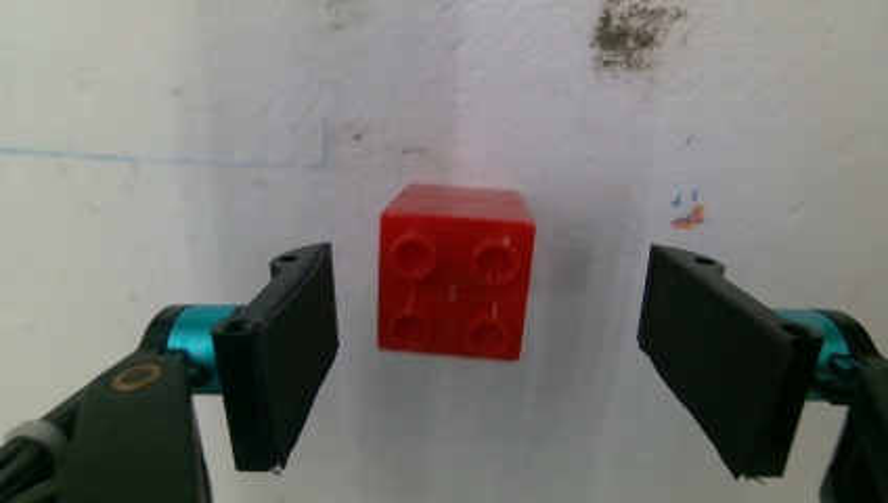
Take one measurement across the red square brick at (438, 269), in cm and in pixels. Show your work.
True size ≈ 3.0 cm
Opposite edges: (380, 265), (528, 277)
Size in pixels = √((528 - 380)² + (277 - 265)²) = 148 px
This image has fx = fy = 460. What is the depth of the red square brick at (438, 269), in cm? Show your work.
Depth = focal length × true size / size in pixels = 460 × 3.0 / 148 = 9.3 cm
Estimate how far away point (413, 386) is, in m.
0.144
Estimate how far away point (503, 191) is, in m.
0.123
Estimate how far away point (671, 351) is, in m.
0.091
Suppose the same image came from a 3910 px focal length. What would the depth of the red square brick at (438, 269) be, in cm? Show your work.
Depth = focal length × true size / size in pixels = 3910 × 3.0 / 148 = 79.3 cm
